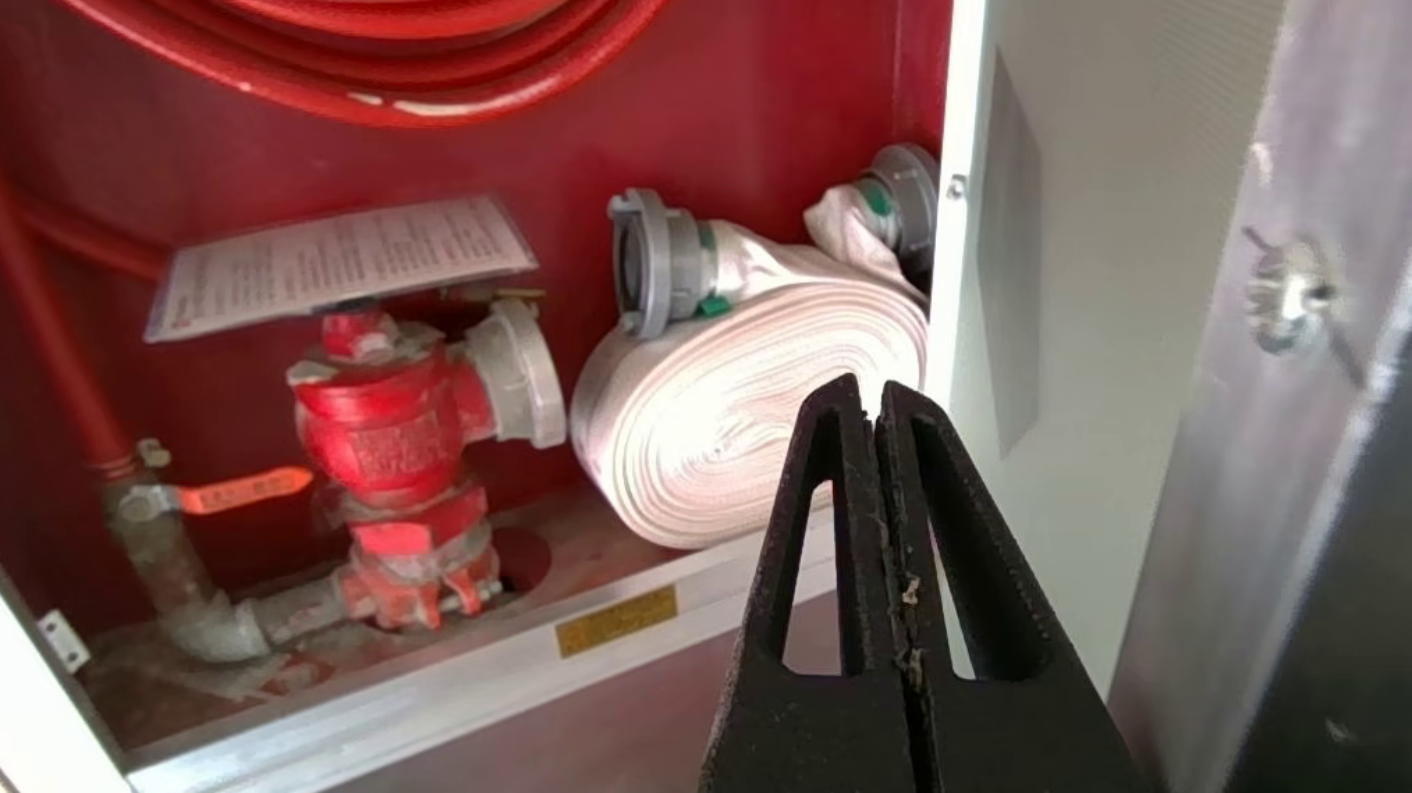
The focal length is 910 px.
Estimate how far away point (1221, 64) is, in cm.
43.3
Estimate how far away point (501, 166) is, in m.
0.660
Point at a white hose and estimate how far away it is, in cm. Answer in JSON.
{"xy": [688, 398], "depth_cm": 68.9}
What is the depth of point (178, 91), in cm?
54.9
